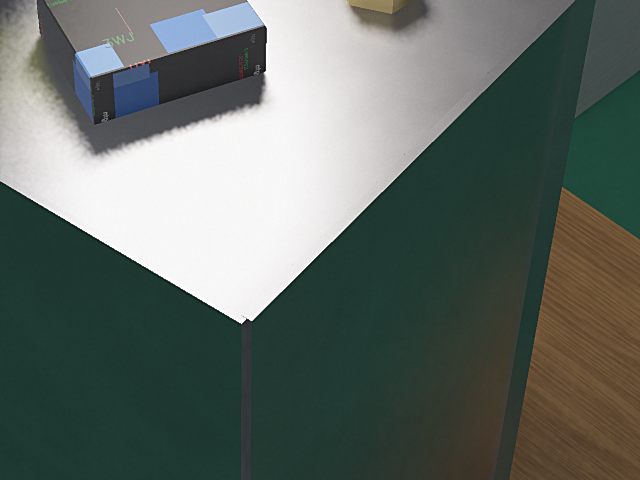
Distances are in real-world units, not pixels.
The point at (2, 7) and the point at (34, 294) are 15 centimetres apart.
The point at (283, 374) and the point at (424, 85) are 16 centimetres apart.
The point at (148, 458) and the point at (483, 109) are 24 centimetres apart.
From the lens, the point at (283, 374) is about 86 centimetres away.
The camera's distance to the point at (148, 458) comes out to 93 centimetres.
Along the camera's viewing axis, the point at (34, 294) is 90 centimetres out.
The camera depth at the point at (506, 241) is 104 centimetres.
